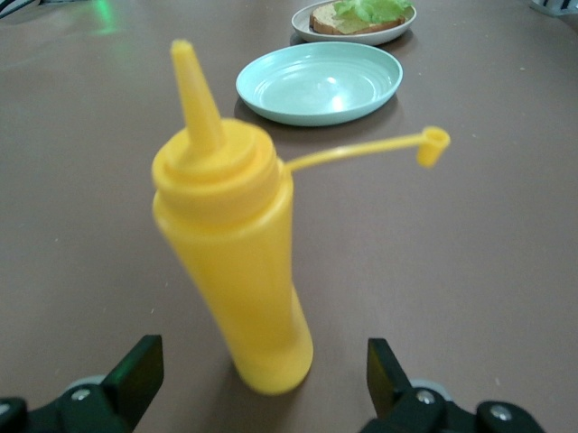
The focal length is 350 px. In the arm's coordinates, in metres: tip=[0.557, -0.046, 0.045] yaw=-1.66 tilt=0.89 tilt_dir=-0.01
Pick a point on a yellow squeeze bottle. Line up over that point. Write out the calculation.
Yellow squeeze bottle: at (223, 198)
Going straight down, the gripper lands at: (268, 345)
Gap right in the picture ≈ 0.003 m
Gap up in the picture ≈ -0.004 m
Picture right, in the arm's axes = (cos(yaw), sin(yaw)) = (cos(-1.66), sin(-1.66)) = (-0.089, -0.996)
Picture up, in the arm's axes = (-sin(yaw), cos(yaw)) = (0.996, -0.089)
Move = gap right × picture right + gap up × picture up = 0.003 × (-0.089, -0.996) + (-0.004) × (0.996, -0.089) = (-0.004, -0.003) m
Target = tip + move = (0.557, -0.046) + (-0.004, -0.003) = (0.553, -0.049) m
Length of the move = √((-0.004)² + (-0.003)²) = 0.005 m
Lined up to begin with (within 0.02 m)? 0.005 < 0.02, so yes
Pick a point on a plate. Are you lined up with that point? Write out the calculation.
Plate: at (320, 83)
Going straight down, the gripper lands at: (268, 345)
Gap right in the picture ≈ 0.049 m
Gap up in the picture ≈ 0.359 m
Picture right, in the arm's axes = (cos(yaw), sin(yaw)) = (cos(-1.66), sin(-1.66)) = (-0.089, -0.996)
Picture up, in the arm's axes = (-sin(yaw), cos(yaw)) = (0.996, -0.089)
Move = gap right × picture right + gap up × picture up = 0.049 × (-0.089, -0.996) + 0.359 × (0.996, -0.089) = (0.353, -0.081) m
Target = tip + move = (0.557, -0.046) + (0.353, -0.081) = (0.910, -0.127) m
Length of the move = √(0.353² + (-0.081)²) = 0.362 m
Lined up (within 0.02 m)? 0.362 ≥ 0.02, so no
